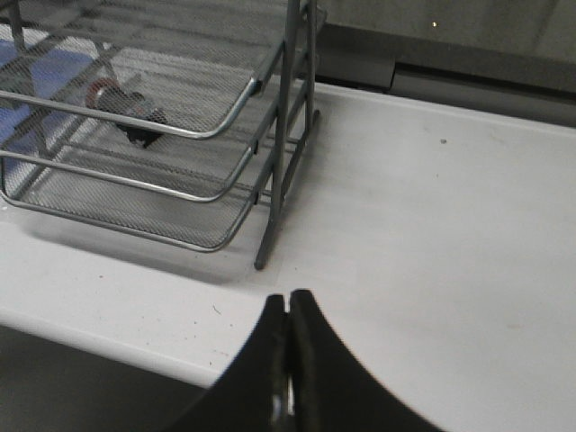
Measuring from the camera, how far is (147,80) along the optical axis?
37.7 cm

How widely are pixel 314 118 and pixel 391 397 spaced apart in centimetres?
55.6

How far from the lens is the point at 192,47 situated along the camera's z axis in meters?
0.410

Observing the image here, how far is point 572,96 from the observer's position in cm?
59.7

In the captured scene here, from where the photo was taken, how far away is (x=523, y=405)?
0.355 metres

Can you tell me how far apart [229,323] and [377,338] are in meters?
0.131

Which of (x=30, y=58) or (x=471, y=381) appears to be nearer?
(x=471, y=381)

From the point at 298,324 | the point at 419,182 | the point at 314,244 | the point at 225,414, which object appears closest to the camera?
the point at 225,414

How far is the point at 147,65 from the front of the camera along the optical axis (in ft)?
1.297

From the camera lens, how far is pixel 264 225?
18.77 inches

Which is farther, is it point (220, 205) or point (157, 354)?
point (220, 205)

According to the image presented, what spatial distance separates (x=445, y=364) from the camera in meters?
0.376

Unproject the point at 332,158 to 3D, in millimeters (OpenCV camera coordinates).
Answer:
(60, -59, 559)

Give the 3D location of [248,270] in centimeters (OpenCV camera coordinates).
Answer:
(-3.6, 6.4, 43.5)

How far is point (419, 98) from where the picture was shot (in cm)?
65.7

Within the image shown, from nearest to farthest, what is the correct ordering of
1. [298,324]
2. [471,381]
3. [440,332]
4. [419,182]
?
[298,324]
[471,381]
[440,332]
[419,182]

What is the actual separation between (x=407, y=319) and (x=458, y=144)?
11.20 inches

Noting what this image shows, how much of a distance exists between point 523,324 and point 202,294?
11.60 inches

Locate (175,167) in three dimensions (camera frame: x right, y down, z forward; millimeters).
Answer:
(-127, -44, 513)

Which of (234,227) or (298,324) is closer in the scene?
(298,324)

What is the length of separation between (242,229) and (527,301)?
0.286 m

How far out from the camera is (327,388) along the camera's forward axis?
0.070 meters

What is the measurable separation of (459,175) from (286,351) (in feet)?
1.672
